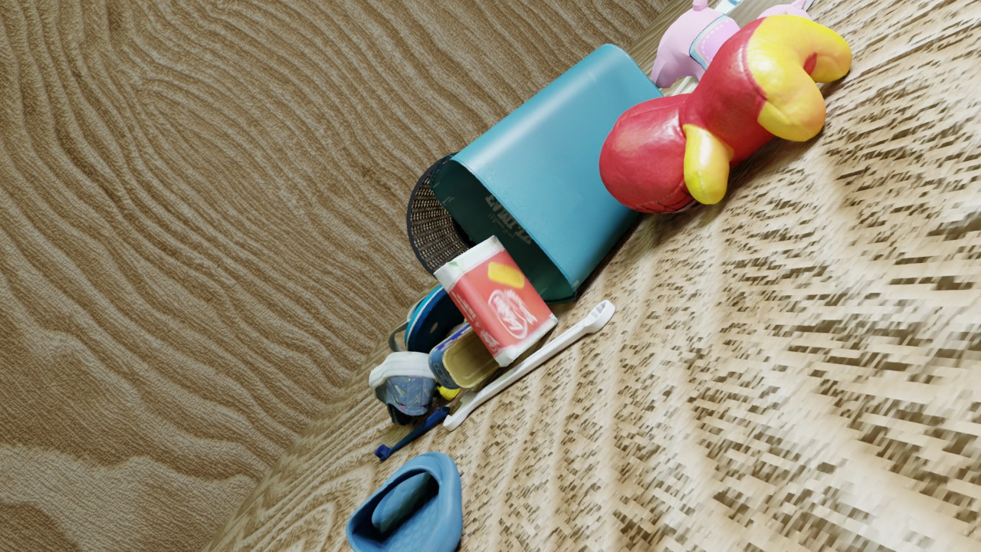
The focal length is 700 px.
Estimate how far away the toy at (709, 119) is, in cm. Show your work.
Opposite edges: (615, 198), (841, 36)
True size across the view ≈ 22.9 cm
Apparent size = √((841 - 615)² + (198 - 36)²) = 278 px
Depth = focal length · true size / apparent size = 700 · 22.9 / 278 = 57.7 cm
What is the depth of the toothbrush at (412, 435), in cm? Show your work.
Opposite edges: (376, 456), (449, 407)
True size across the view ≈ 11.0 cm
Apparent size = √((449 - 376)² + (456 - 407)²) = 88 px
Depth = focal length · true size / apparent size = 700 · 11.0 / 88 = 87.5 cm
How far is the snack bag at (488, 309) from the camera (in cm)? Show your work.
Opposite edges: (462, 253), (530, 347)
True size across the view ≈ 11.4 cm
Apparent size = √((530 - 462)² + (347 - 253)²) = 116 px
Depth = focal length · true size / apparent size = 700 · 11.4 / 116 = 68.8 cm
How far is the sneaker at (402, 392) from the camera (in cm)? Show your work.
Opposite edges: (402, 351), (402, 425)
True size across the view ≈ 9.7 cm
Apparent size = 425 - 351 = 74 px
Depth = focal length · true size / apparent size = 700 · 9.7 / 74 = 91.8 cm
